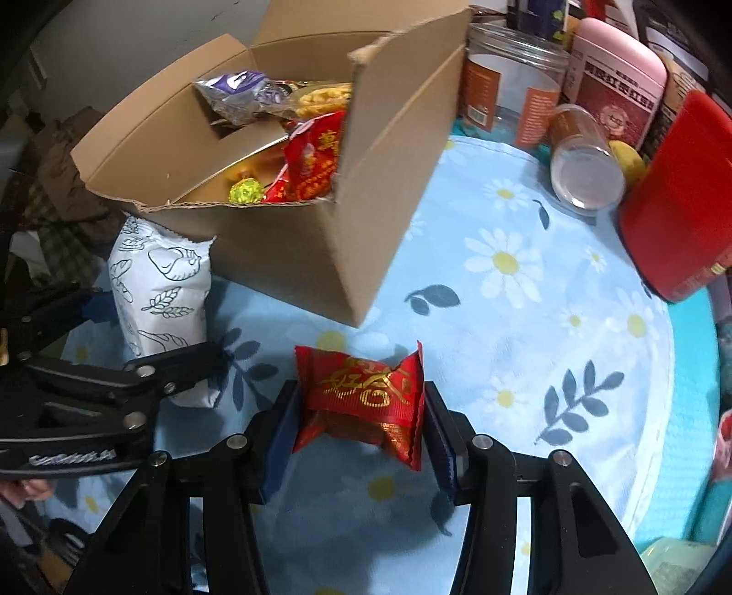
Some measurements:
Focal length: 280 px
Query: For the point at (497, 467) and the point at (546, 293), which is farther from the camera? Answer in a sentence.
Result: Ranking the point at (497, 467) and the point at (546, 293) by depth, the farther comes out as the point at (546, 293).
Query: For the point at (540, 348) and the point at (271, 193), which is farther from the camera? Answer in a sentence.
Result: Ranking the point at (540, 348) and the point at (271, 193) by depth, the farther comes out as the point at (271, 193).
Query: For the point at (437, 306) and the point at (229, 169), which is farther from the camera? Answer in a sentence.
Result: Ranking the point at (437, 306) and the point at (229, 169) by depth, the farther comes out as the point at (229, 169).
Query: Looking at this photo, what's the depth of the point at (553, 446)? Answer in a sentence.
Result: The point at (553, 446) appears at a camera distance of 102mm.
